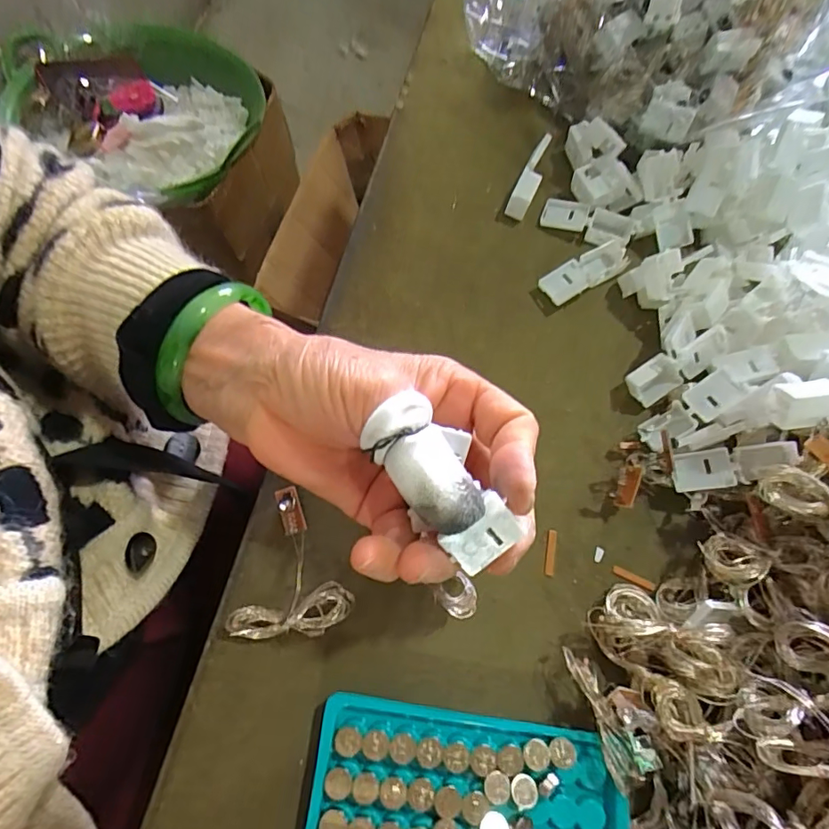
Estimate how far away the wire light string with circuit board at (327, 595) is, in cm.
23.8
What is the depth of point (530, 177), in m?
0.315
